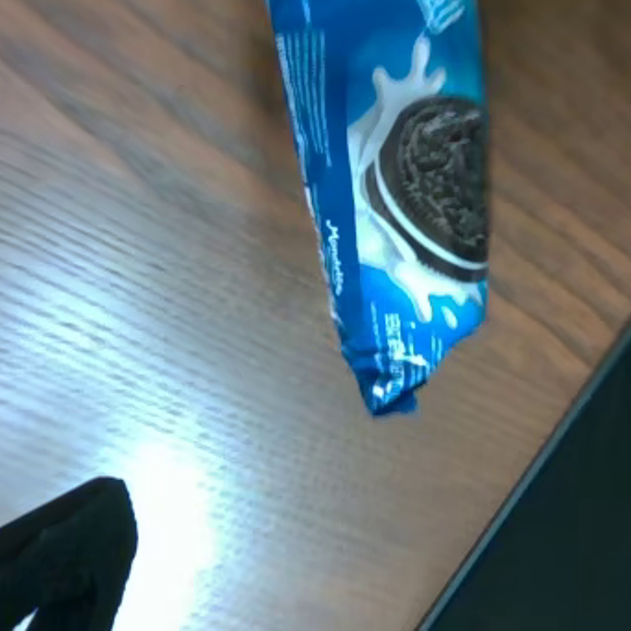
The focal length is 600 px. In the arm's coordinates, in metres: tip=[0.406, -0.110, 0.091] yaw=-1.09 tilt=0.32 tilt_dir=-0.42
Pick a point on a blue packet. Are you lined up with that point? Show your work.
Blue packet: at (377, 39)
Spot straight below the gripper: (337, 363)
Error right in the picture ≈ 0.010 m
Error up in the picture ≈ 0.079 m
Picture right, in the arm's axes = (cos(yaw), sin(yaw)) = (cos(-1.09), sin(-1.09)) = (0.462, -0.887)
Picture up, in the arm's axes = (-sin(yaw), cos(yaw)) = (0.887, 0.462)
Move = error right × picture right + error up × picture up = 0.010 × (0.462, -0.887) + 0.079 × (0.887, 0.462) = (0.075, 0.028) m
New position = tip + move = (0.406, -0.110) + (0.075, 0.028) = (0.481, -0.082) m
Distance to move = √(0.075² + 0.028²) = 0.080 m
Lined up (within 0.02 m)? 0.080 ≥ 0.02, so no
